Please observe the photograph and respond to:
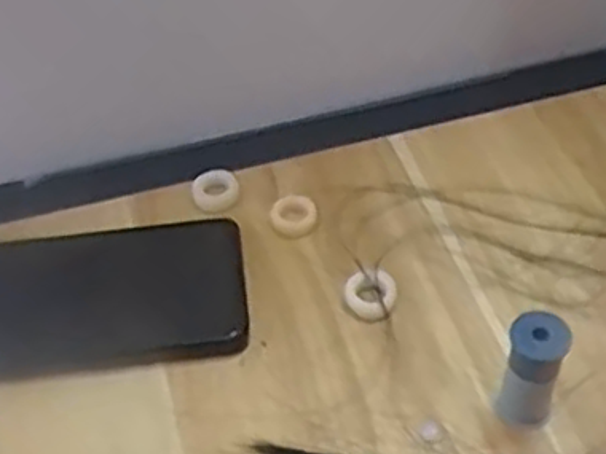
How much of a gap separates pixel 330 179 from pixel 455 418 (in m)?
0.146

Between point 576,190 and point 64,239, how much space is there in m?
0.252

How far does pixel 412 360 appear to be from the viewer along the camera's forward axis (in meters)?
0.387

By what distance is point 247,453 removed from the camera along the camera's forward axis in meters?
0.366

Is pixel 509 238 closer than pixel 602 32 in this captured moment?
Yes

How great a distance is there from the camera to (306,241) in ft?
1.433

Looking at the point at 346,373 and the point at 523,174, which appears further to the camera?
the point at 523,174

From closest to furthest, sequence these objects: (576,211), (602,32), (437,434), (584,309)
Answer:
(437,434) < (584,309) < (576,211) < (602,32)

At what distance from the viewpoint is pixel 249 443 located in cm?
36.9

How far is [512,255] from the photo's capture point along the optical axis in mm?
431

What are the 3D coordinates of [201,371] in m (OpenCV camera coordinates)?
(-0.043, 0.062, 0.394)

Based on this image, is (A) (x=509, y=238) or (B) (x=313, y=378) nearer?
(B) (x=313, y=378)

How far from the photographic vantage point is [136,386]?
390mm

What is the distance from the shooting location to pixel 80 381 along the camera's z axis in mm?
392

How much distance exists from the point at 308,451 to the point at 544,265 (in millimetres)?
145

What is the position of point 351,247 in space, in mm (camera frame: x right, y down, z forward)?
(23, 10, 428)

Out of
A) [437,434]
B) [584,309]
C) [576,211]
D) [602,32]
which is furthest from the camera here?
[602,32]

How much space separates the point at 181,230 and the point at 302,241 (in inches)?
2.29

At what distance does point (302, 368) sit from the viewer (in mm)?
388

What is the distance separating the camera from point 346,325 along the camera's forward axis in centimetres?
40.0

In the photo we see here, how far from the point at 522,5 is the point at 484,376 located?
0.716 feet

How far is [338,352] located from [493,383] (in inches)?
2.57

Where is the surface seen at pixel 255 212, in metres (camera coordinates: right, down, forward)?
(-0.023, -0.007, 0.445)
